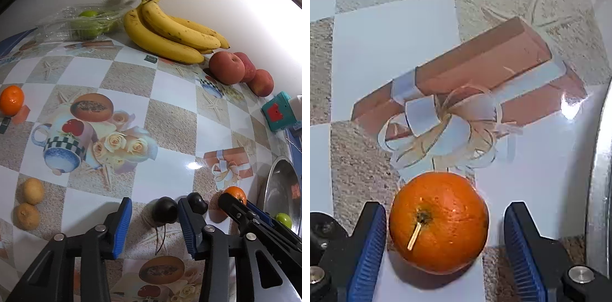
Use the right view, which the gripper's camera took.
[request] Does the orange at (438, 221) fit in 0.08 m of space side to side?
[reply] Yes.
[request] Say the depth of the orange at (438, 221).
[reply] ~0.108 m.
